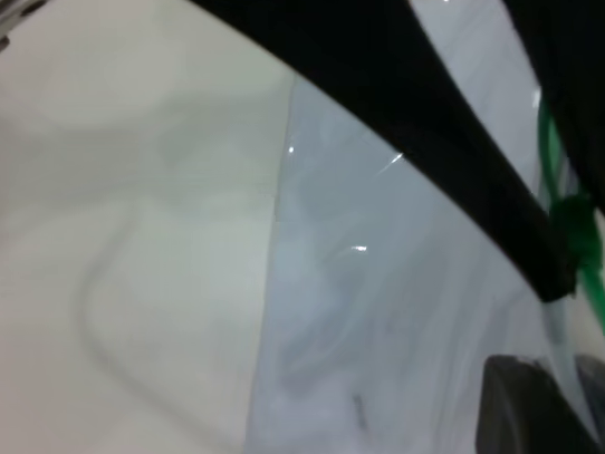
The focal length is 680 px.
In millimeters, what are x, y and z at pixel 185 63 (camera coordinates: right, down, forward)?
(-63, -89, 364)

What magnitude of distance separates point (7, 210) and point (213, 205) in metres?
0.118

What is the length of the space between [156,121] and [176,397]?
147mm

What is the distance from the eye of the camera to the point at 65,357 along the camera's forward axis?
301 mm

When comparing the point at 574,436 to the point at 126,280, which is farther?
the point at 126,280

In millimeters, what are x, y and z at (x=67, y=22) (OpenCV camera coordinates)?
(-143, -124, 408)

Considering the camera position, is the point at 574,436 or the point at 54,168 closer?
the point at 574,436

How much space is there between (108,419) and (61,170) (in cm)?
13.9

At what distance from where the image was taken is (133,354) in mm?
292

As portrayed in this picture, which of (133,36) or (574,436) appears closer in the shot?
(574,436)

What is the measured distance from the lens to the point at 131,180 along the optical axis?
337 millimetres

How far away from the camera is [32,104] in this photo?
38.3 centimetres

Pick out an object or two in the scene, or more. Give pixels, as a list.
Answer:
- bag (371, 311)
- green zipper (595, 278)

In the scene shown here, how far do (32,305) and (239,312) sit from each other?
0.105 meters

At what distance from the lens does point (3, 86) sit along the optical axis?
39.7 cm

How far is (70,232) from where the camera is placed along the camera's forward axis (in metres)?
0.332

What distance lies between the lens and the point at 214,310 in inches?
11.47

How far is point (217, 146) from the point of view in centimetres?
33.2
